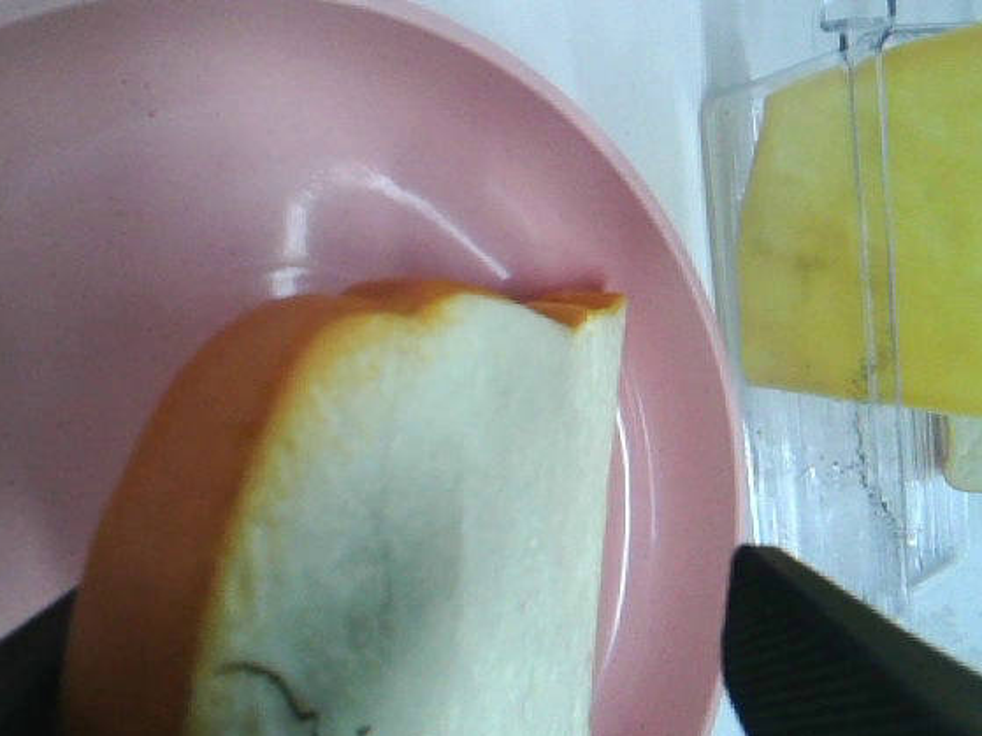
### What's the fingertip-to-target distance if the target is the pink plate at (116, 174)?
about 8.7 centimetres

